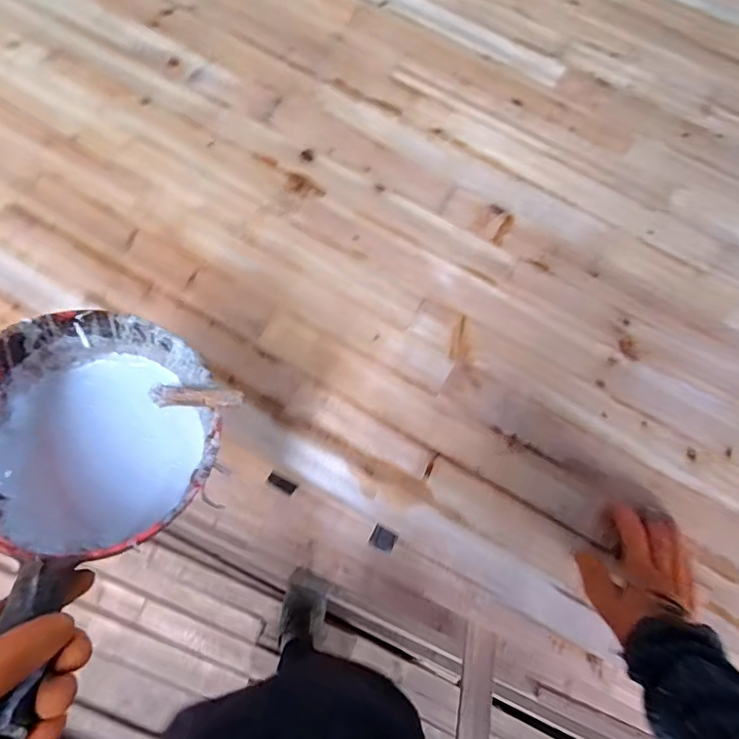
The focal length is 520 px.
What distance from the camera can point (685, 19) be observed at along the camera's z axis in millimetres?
853

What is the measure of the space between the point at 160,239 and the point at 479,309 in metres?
0.434

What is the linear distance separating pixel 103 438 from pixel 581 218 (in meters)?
0.656

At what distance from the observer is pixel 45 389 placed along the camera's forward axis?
479mm

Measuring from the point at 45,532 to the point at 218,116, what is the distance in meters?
0.601

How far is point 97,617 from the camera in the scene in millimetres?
1170

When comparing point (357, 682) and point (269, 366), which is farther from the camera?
point (357, 682)

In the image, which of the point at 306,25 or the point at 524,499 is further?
the point at 306,25

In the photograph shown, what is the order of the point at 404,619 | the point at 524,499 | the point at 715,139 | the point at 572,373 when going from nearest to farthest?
1. the point at 524,499
2. the point at 572,373
3. the point at 715,139
4. the point at 404,619

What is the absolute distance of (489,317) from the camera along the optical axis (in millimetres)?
688

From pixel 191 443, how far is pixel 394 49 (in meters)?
0.689

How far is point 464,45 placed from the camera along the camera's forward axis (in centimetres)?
82.2

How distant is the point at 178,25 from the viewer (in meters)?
0.812

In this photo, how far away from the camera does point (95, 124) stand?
0.749m

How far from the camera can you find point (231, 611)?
122.3cm

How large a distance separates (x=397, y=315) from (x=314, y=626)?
2.683 ft

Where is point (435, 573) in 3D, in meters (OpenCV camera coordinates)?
(0.095, 0.293, 0.748)

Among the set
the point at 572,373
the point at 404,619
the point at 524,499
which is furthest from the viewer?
the point at 404,619

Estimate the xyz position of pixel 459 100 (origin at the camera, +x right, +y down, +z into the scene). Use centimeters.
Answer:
(13.6, -40.7, 78.9)

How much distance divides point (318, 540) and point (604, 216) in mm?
647

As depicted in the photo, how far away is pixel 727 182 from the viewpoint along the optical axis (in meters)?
0.770

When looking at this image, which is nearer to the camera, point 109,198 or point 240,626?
point 109,198

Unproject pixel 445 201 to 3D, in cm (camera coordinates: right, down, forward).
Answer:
(10.7, -23.8, 73.6)
